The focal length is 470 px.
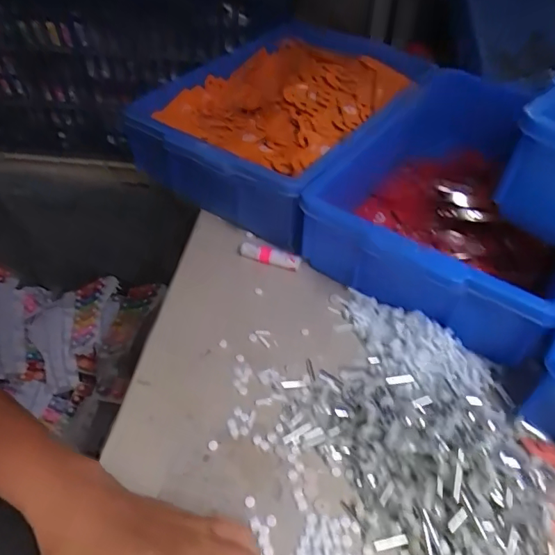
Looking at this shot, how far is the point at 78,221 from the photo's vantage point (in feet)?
3.967

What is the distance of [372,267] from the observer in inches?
17.40

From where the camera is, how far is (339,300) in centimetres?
48.9

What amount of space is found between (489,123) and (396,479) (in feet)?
1.900

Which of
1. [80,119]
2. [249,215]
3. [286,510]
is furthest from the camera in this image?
[80,119]

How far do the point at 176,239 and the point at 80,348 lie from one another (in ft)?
1.120

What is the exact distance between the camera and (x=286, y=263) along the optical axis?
516mm

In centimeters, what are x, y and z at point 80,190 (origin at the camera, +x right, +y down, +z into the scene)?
(-49.3, -21.8, 118.6)

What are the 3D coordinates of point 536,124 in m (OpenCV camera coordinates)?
(0.198, -0.117, 0.362)

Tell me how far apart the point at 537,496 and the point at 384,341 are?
173 millimetres

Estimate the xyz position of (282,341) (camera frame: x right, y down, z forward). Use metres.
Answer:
(0.004, 0.062, 0.454)

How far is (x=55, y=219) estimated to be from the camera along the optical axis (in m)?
1.211

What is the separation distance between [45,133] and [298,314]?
3.181ft

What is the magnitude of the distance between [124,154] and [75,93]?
161 millimetres

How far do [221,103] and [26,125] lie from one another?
2.406ft

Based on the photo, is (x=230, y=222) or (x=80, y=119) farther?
(x=80, y=119)

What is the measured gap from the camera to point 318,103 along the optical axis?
0.622m

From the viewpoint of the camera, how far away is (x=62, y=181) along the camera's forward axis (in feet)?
3.911

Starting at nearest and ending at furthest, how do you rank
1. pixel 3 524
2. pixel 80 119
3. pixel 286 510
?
pixel 286 510 → pixel 3 524 → pixel 80 119

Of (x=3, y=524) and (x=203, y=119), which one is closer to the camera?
(x=3, y=524)

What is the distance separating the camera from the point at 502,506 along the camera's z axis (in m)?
0.323

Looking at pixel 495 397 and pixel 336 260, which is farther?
pixel 336 260

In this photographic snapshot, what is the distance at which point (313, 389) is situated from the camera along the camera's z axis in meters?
0.414
